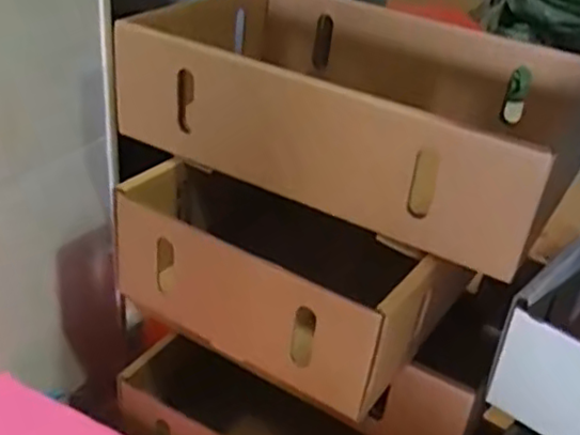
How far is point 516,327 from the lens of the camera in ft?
1.838

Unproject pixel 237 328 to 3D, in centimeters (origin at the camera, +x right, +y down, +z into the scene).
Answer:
(-4.5, 9.6, 60.8)

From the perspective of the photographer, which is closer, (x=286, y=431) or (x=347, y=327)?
(x=347, y=327)

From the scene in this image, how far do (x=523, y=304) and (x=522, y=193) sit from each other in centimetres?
10.0

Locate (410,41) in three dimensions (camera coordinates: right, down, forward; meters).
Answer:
(0.129, -0.188, 0.767)

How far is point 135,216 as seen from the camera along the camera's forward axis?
2.008 ft

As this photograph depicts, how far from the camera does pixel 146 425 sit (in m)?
0.739

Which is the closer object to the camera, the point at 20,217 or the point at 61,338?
the point at 20,217

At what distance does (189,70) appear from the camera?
2.064 feet

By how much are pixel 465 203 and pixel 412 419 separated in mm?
242

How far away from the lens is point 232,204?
0.685 metres

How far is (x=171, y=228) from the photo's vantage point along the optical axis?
0.608m

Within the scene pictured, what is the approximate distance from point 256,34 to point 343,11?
0.114 meters

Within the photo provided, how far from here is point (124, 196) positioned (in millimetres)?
614

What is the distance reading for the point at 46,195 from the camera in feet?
2.709

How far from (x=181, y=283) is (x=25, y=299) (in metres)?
0.262

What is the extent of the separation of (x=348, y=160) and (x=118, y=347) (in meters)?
0.487

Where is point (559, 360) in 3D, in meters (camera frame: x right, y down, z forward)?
(0.210, 0.112, 0.548)

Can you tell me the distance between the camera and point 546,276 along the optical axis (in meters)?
0.597

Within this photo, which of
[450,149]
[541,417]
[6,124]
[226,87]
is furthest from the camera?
[6,124]

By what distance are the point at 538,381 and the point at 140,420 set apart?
40.7 centimetres

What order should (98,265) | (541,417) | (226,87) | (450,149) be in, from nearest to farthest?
(450,149), (541,417), (226,87), (98,265)

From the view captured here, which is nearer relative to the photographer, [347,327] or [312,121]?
[347,327]
